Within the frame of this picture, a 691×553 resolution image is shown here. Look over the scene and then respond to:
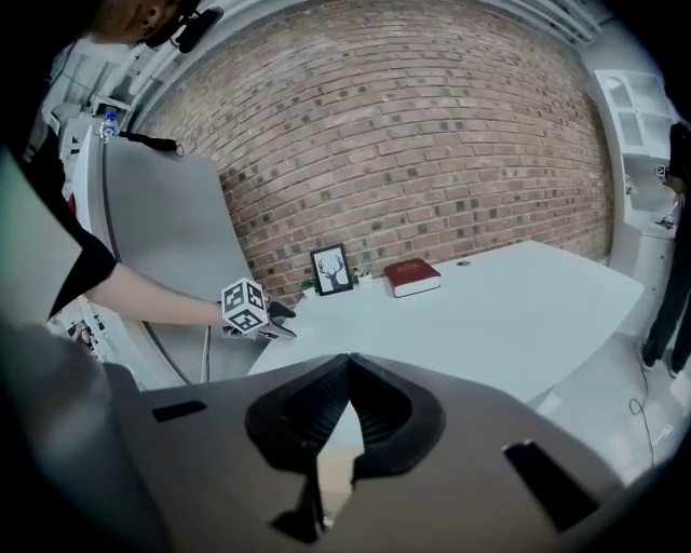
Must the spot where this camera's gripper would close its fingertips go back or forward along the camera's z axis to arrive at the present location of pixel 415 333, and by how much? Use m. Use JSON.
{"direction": "forward", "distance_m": 0.253}

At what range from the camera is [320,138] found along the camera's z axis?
0.544 meters

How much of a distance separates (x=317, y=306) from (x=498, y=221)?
910mm

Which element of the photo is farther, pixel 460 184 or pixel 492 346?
pixel 460 184

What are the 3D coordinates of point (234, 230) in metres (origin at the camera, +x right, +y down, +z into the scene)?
(-0.573, -0.221, 0.699)

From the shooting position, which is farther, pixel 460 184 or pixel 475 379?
pixel 460 184

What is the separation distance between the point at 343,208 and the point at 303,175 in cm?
22.0

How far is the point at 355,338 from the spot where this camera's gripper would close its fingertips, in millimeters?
320

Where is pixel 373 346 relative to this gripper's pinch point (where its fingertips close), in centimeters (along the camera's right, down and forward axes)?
(6.0, 11.3, 25.7)

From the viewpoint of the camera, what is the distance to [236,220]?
26.83 inches

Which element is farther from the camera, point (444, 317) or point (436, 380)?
point (444, 317)

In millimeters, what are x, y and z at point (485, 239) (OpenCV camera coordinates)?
(634, -169, 634)

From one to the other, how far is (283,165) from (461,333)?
840 mm

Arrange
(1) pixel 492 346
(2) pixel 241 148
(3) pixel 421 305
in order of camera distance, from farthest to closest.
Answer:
1. (2) pixel 241 148
2. (3) pixel 421 305
3. (1) pixel 492 346

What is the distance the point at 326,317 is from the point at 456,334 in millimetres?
390

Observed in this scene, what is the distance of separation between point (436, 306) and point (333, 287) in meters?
0.424

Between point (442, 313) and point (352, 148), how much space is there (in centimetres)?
66.6

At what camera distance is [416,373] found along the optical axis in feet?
0.248

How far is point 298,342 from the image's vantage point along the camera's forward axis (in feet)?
1.463

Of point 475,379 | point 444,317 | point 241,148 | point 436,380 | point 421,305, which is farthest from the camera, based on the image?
point 241,148

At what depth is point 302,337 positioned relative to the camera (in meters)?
0.468

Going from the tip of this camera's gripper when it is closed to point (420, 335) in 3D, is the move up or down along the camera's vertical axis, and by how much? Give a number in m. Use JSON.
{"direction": "down", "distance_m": 0.086}

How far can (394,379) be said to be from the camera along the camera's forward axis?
0.070 metres

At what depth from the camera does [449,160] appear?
1.759 ft

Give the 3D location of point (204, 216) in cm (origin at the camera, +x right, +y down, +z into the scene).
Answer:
(-54.2, -21.8, 47.0)

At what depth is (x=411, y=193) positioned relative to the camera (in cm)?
60.2

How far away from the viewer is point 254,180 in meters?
0.614
